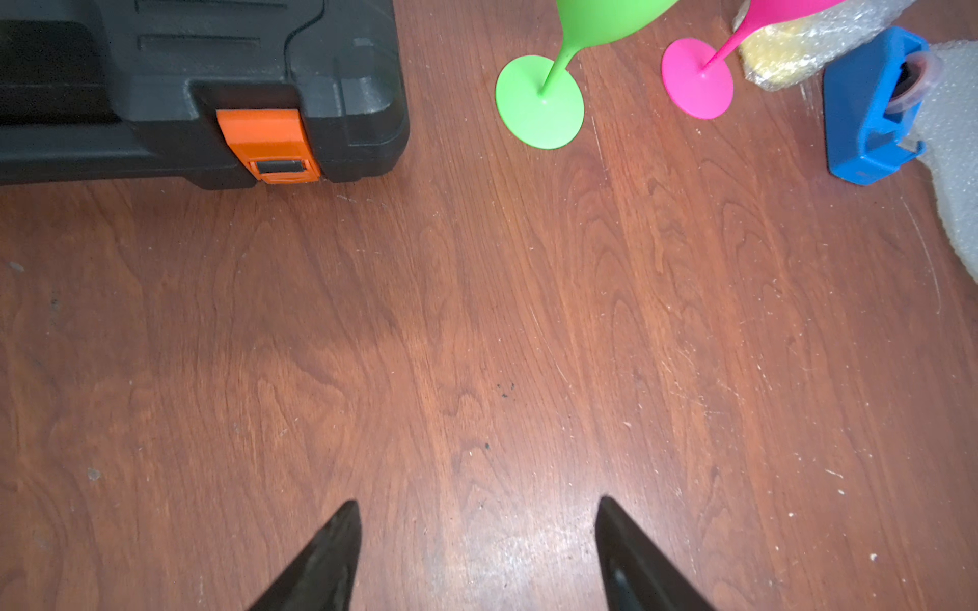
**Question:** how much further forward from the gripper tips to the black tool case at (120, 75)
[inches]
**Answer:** 4.2 inches ahead.

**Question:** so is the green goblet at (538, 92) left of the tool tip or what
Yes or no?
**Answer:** no

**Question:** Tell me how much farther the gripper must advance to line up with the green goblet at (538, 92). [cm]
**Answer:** About 25.3 centimeters along the axis.

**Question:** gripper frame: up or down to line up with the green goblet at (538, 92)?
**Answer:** Move the gripper up.

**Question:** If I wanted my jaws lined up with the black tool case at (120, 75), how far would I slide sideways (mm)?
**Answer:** Estimate: 151 millimeters to the left.

